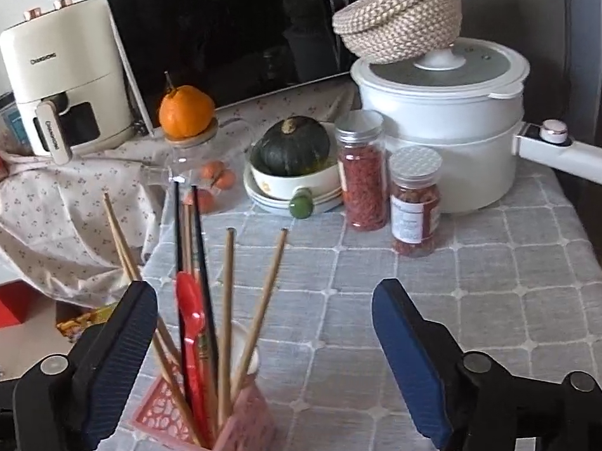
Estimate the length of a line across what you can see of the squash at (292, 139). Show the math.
Physical size ~ 8.4 cm
Opposite edges: (292, 117), (292, 176)
Size in pixels = 176 - 117 = 59 px
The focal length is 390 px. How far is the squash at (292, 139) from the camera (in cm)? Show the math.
Distance from the camera = focal length * physical size / size in pixels = 390 * 8.4 / 59 = 55.5 cm
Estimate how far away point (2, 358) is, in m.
0.80
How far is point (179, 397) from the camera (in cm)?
26.2
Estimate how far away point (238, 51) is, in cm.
59.9
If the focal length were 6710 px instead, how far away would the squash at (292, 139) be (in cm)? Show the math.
Distance from the camera = focal length * physical size / size in pixels = 6710 * 8.4 / 59 = 955.3 cm
